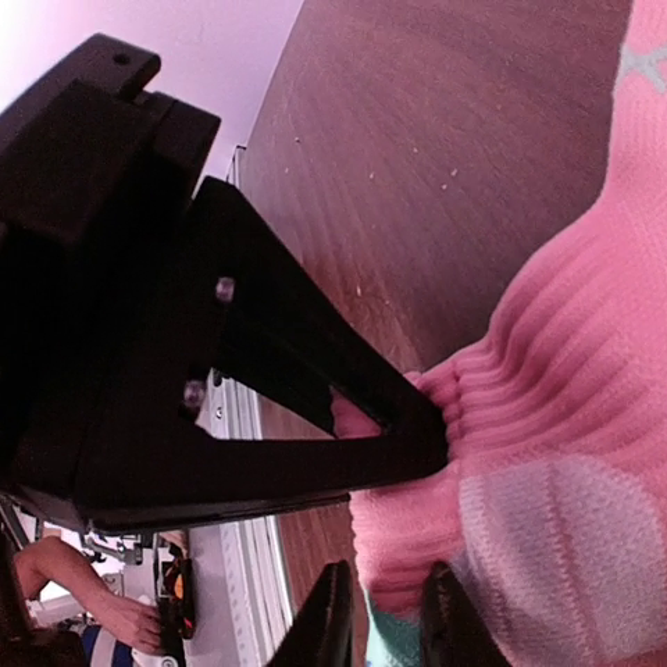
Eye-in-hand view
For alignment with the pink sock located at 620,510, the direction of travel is right.
